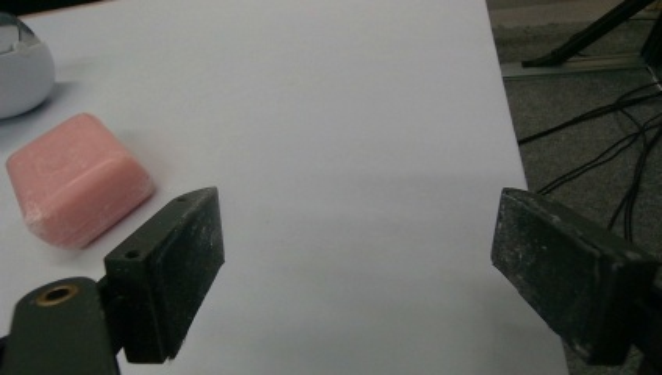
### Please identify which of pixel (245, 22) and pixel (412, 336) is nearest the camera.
pixel (412, 336)

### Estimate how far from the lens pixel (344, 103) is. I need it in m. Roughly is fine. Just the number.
0.19

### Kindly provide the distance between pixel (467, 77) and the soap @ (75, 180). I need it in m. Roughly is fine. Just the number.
0.20

